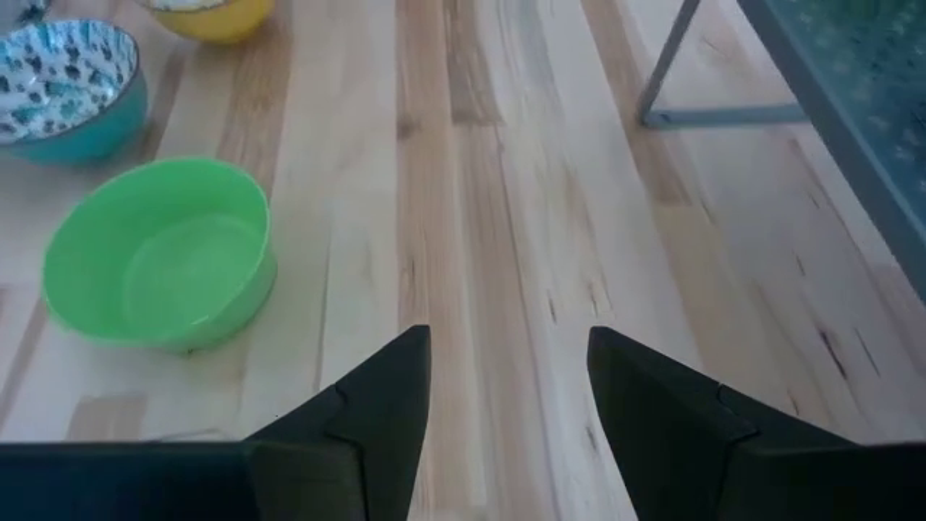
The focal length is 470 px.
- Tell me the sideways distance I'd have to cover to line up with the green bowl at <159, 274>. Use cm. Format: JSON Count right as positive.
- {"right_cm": -20.3}
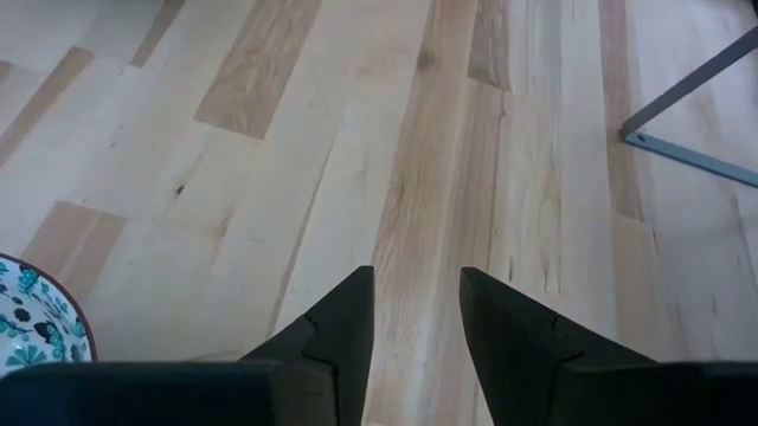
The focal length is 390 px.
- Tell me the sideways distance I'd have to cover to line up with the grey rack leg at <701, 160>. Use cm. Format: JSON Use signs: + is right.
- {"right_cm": 27.6}
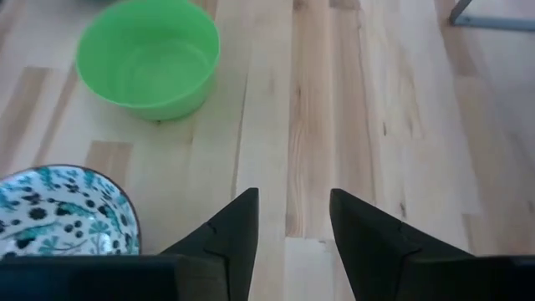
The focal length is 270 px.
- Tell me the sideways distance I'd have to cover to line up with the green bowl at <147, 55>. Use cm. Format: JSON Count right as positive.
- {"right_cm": -13.5}
